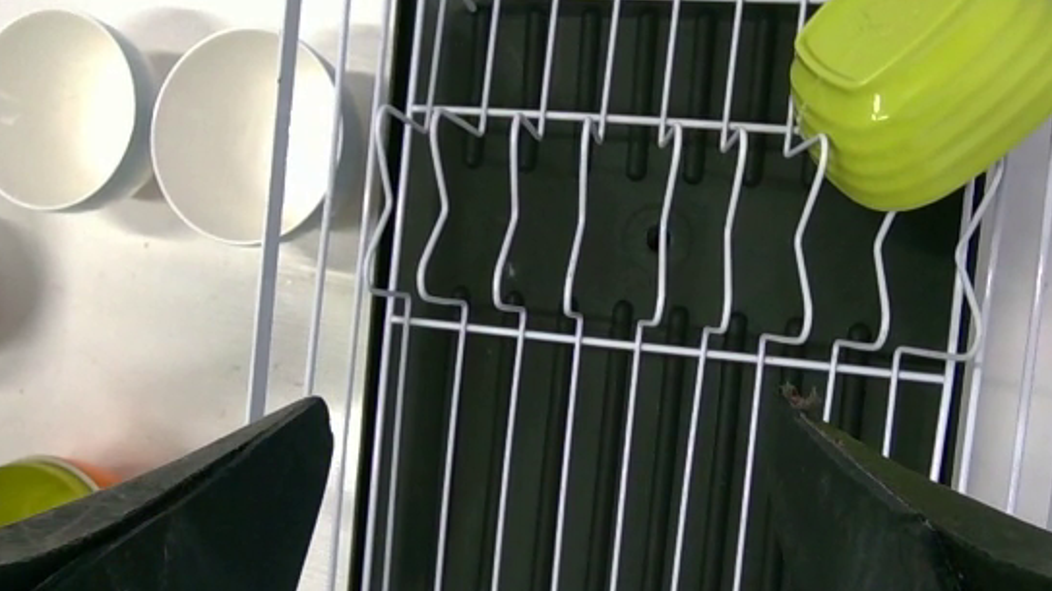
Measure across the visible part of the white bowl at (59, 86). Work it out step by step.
Actual span ~ 11.5 cm
Edge pixels: (59, 10), (59, 210)
Span in pixels = 210 - 10 = 200 px
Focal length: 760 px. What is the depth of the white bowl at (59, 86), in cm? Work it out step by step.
Distance from the camera = focal length * actual span / span in pixels = 760 * 11.5 / 200 = 43.7 cm
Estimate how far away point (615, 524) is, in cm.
37.7
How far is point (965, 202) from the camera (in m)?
0.35
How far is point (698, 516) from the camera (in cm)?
36.9
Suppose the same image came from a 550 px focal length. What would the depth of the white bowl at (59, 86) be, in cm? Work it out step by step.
Distance from the camera = focal length * actual span / span in pixels = 550 * 11.5 / 200 = 31.6 cm
